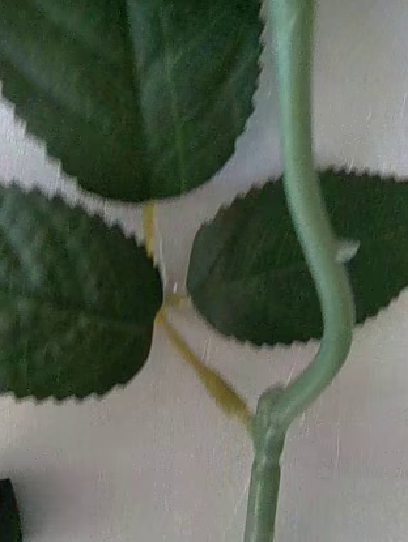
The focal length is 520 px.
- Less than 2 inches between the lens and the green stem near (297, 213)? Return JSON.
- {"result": false}
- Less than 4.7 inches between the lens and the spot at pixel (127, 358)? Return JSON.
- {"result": true}
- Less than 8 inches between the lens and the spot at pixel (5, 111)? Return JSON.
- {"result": true}
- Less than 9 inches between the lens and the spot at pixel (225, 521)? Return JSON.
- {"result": true}
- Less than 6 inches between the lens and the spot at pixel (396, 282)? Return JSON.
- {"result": true}
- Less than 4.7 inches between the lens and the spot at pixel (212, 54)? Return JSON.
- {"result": true}
